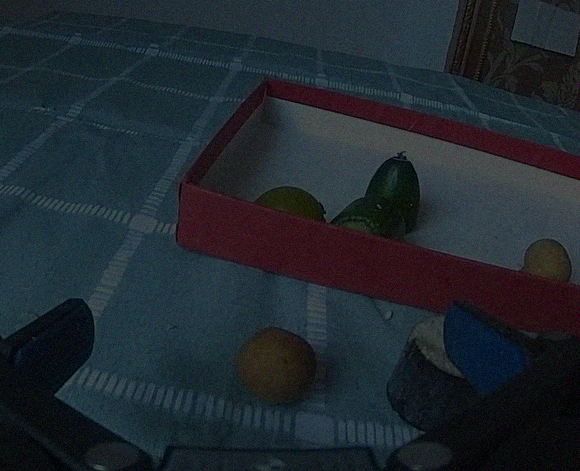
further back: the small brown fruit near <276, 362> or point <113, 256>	point <113, 256>
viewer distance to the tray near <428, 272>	8.8 inches
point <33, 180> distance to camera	10.6 inches
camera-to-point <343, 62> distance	25.0 inches
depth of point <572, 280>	11.1 inches
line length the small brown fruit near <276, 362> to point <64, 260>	4.4 inches
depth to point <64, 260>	8.7 inches
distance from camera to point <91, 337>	5.0 inches
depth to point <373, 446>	6.7 inches
